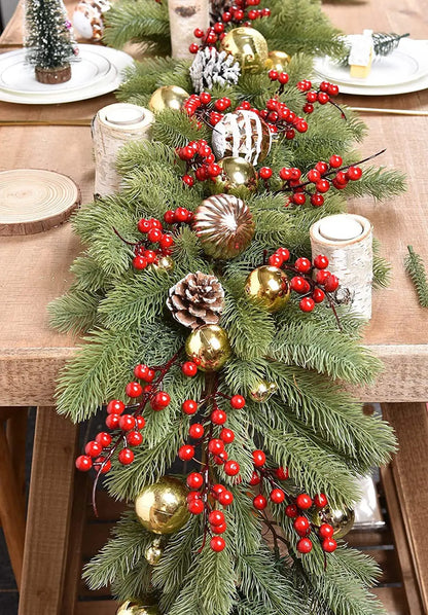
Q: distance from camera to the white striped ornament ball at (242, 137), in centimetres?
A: 141.8cm
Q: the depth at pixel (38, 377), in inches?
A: 50.3in
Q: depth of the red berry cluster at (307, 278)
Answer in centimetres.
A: 123.8cm
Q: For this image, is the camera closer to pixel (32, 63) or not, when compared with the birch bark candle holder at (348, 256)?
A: no
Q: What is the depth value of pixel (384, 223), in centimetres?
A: 145.2cm
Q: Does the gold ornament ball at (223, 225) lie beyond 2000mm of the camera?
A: no
